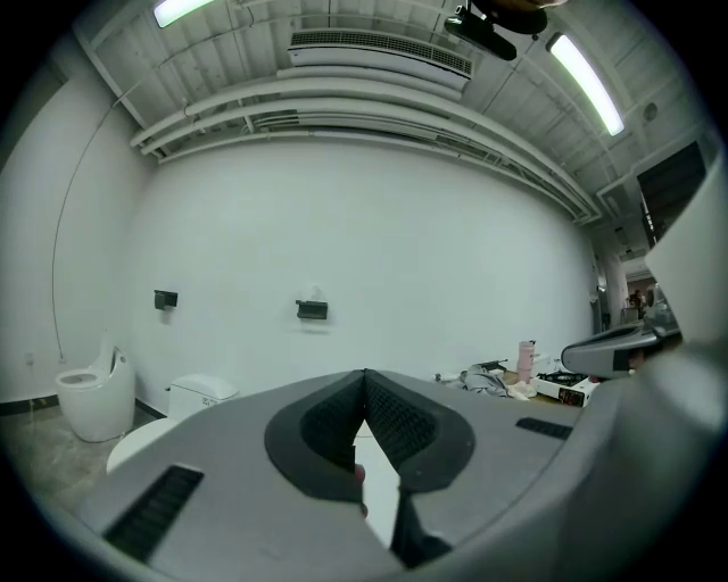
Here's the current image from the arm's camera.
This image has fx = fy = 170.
Input: What distance is the spot at pixel [322, 262] from the camera at?
Output: 1048 millimeters.
Input: is the spot at pixel [468, 166] behind the spot at pixel [375, 257] depth-wise
(yes/no)
Output: Yes.
Input: Give me the range from the camera to the black wall fitting at [309, 309].
Output: Roughly 982 millimeters.
